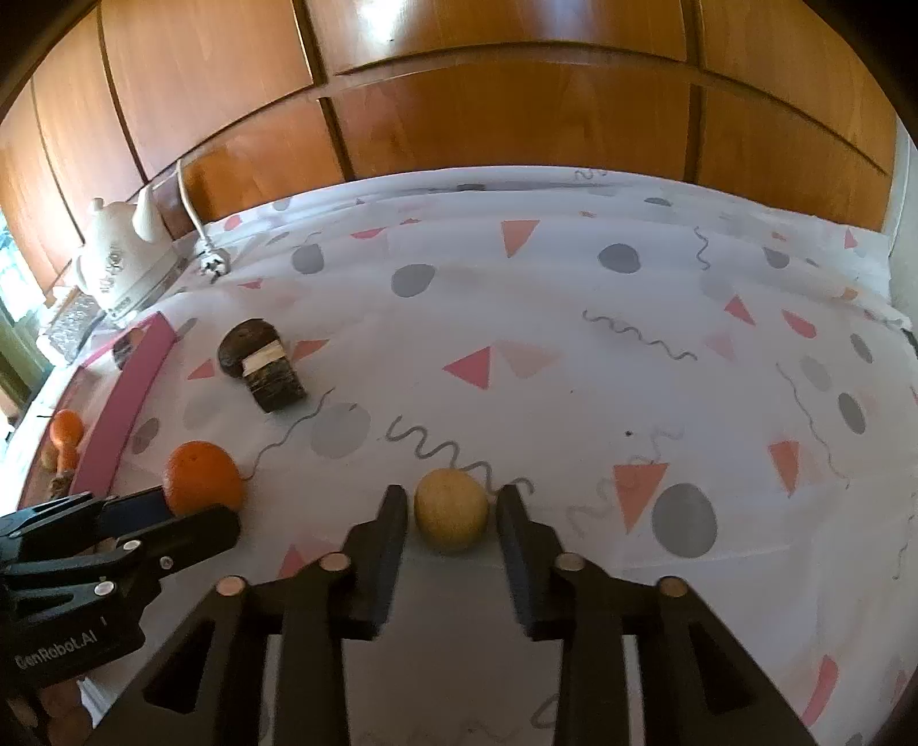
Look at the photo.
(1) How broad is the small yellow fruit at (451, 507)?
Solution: approx. 1 inch
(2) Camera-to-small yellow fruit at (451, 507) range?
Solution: approx. 4 inches
